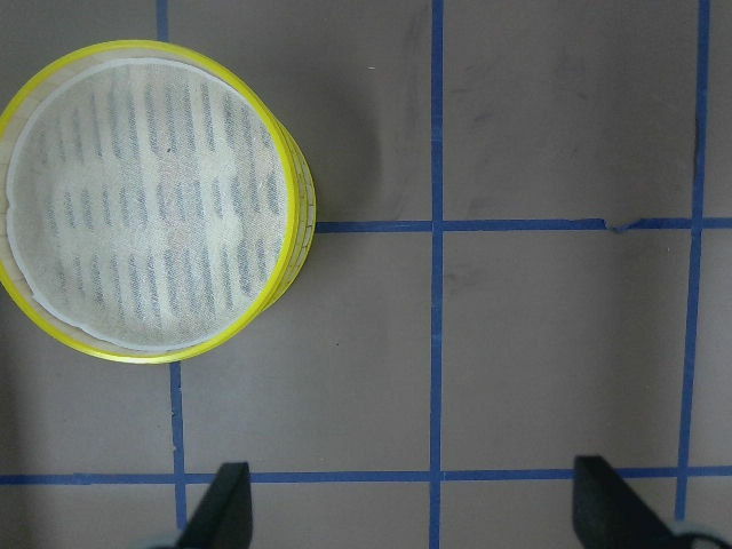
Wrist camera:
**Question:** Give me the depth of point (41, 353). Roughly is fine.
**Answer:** About 49cm

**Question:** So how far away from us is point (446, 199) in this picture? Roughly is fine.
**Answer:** About 48cm

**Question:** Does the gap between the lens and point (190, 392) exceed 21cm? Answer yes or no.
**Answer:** Yes

